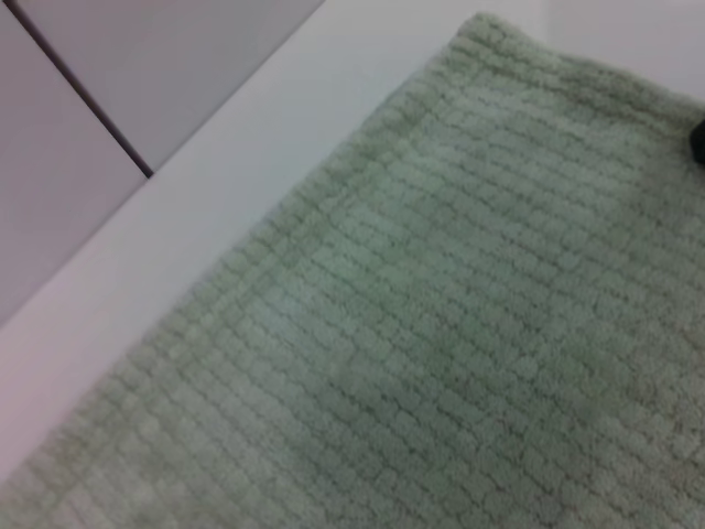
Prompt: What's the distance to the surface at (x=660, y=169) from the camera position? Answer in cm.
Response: About 26.3 cm

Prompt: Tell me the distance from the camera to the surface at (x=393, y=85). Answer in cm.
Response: About 32.3 cm

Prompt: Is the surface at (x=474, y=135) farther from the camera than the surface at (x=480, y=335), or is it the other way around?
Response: The surface at (x=474, y=135)

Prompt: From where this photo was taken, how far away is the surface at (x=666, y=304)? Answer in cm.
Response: About 23.6 cm

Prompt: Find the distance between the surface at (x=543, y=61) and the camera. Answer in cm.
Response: About 29.9 cm

